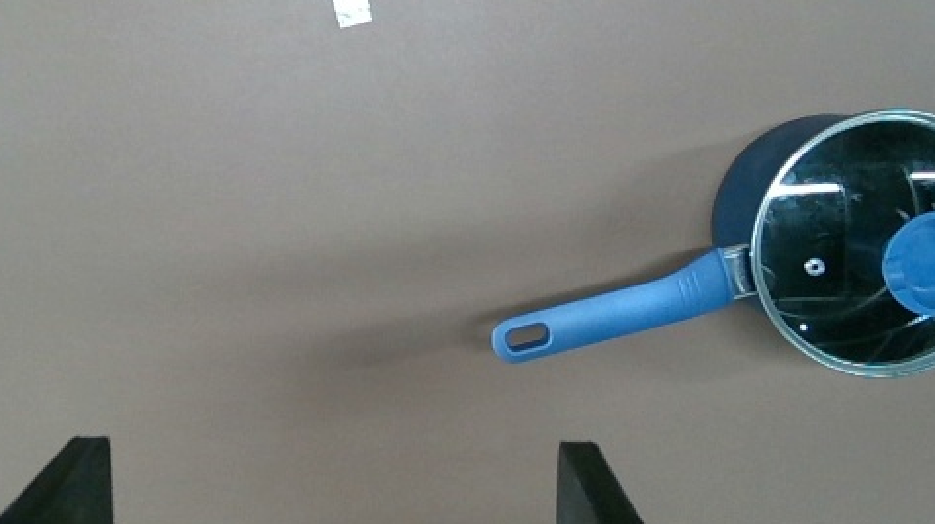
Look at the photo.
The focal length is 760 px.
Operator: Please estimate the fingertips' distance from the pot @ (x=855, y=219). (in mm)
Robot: 436 mm.
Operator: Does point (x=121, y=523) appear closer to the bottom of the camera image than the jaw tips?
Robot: Yes.
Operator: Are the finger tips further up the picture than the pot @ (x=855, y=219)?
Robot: No.
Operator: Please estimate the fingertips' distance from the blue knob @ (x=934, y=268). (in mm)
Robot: 424 mm.
